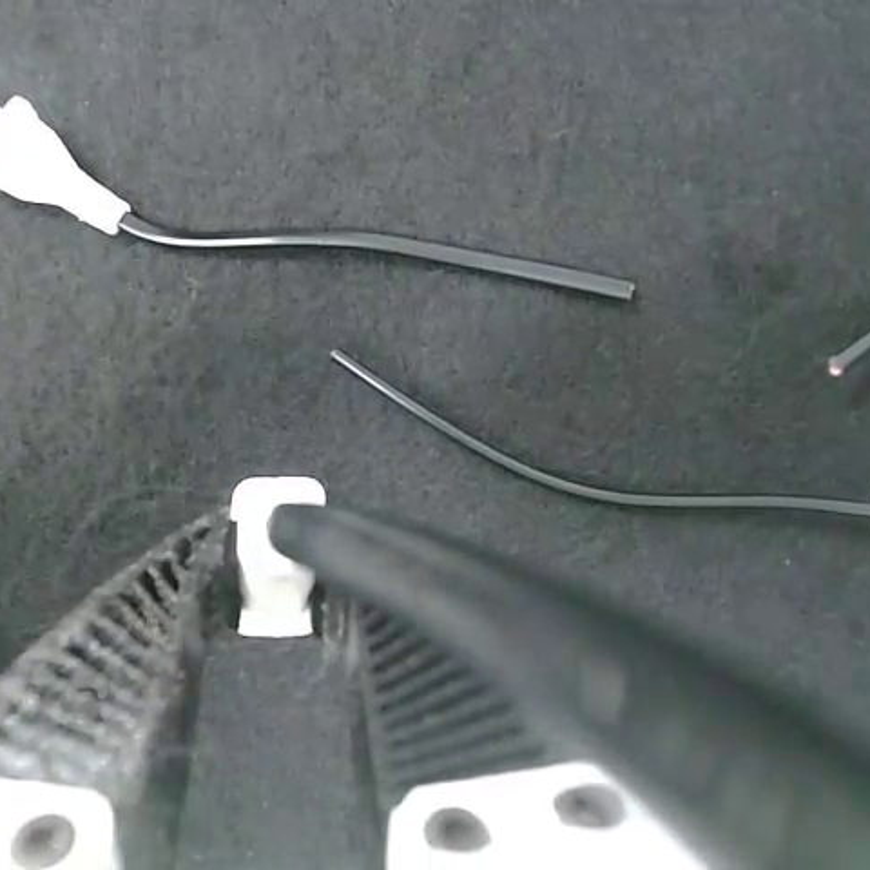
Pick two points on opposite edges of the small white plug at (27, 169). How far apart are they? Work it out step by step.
True size ≈ 2.0 cm
Edges: (4, 192), (58, 139)
Size in pixels = √((58 − 4)² + (192 − 139)²) = 76 px
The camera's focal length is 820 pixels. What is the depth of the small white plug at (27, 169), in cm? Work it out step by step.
Distance from the camera = focal length × true size ÷ size in pixels = 820 × 2.0 ÷ 76 = 21.6 cm
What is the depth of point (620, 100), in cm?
19.2
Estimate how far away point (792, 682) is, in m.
0.18
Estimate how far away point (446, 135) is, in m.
0.20
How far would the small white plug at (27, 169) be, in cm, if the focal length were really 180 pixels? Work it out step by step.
Distance from the camera = focal length × true size ÷ size in pixels = 180 × 2.0 ÷ 76 = 4.7 cm
